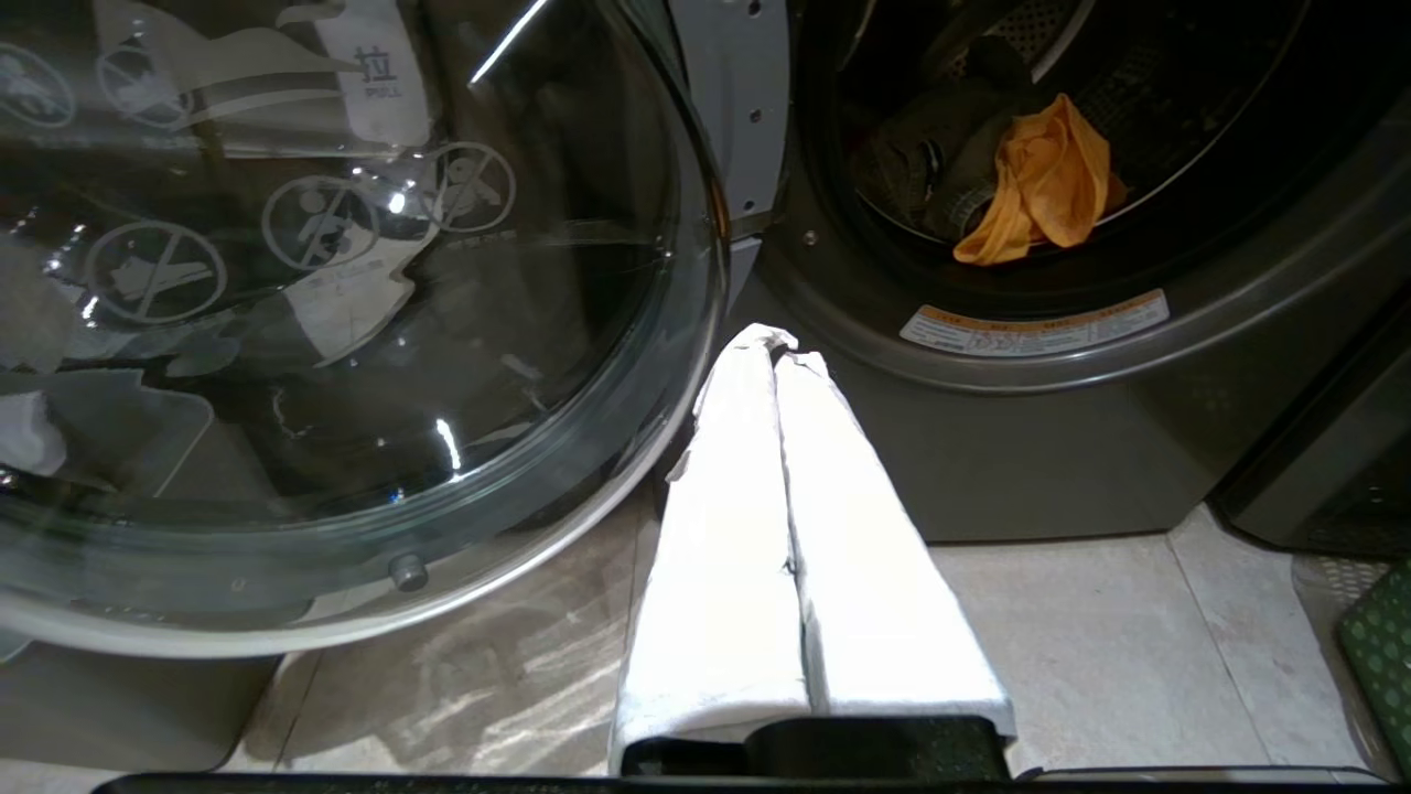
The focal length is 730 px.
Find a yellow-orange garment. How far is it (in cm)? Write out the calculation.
Position in the image: (1055, 191)
Opposite edges: (970, 263), (1095, 130)
Span in the image = √((1095 − 970)² + (263 − 130)²) = 183 px
Actual span ≈ 16.3 cm
Distance from the camera = focal length × actual span ÷ span in the image = 730 × 16.3 ÷ 183 = 65.0 cm
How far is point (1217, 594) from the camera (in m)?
0.860
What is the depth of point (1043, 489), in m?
0.815
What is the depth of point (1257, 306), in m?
0.636
